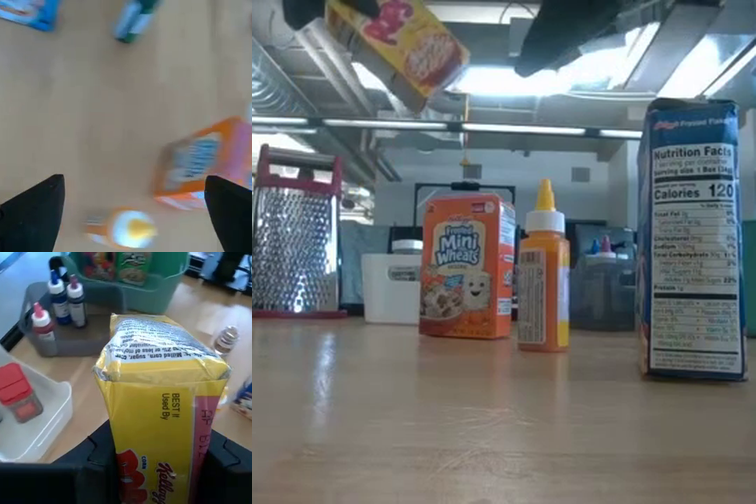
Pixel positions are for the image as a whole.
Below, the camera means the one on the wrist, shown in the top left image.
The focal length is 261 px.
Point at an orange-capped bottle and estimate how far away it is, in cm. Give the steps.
Position in the image: (126, 228)
Edge pixels: (120, 208), (120, 248)
Apparent size = 248 − 208 = 40 px
True size ≈ 3.0 cm
Depth = focal length × true size / apparent size = 261 × 3.0 / 40 = 19.6 cm
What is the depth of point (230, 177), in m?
0.204
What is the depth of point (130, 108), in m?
0.333
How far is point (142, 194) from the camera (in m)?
0.308
